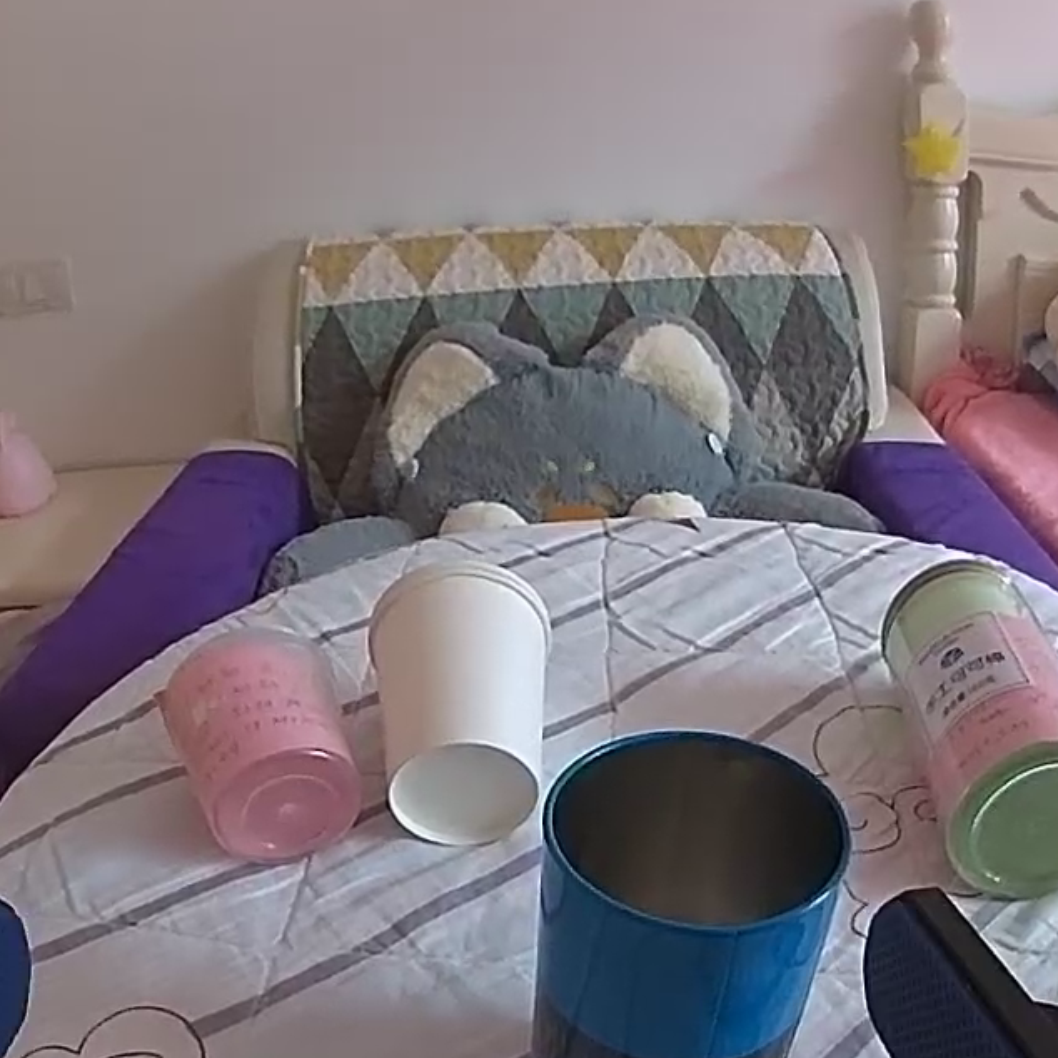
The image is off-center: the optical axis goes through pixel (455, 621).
**Question:** where is the green-and-pink canister relative to the camera? answer as x, y, z in m, using x right, y down, z forward.
**Answer:** (0.174, 0.048, 0.282)

**Question:** I need the 3D location of the grey cat plush in the camera's coordinate frame (x right, y down, z forward). What is it in m?
**Answer:** (0.122, -0.156, 1.019)

